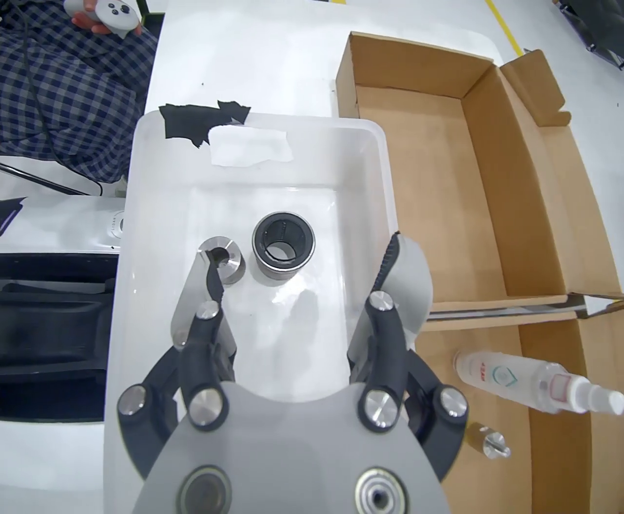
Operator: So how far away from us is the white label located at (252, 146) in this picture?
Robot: about 211 mm
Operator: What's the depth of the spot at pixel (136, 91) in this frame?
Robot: about 456 mm
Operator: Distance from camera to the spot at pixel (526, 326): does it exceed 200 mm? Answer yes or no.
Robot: yes
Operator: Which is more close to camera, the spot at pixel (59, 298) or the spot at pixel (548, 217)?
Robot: the spot at pixel (548, 217)
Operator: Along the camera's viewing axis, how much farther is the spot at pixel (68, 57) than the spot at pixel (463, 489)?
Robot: about 138 mm
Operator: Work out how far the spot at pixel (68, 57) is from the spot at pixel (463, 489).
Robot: about 838 mm
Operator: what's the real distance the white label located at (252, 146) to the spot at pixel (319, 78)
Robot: about 205 mm
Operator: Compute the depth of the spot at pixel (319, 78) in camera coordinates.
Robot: about 328 mm
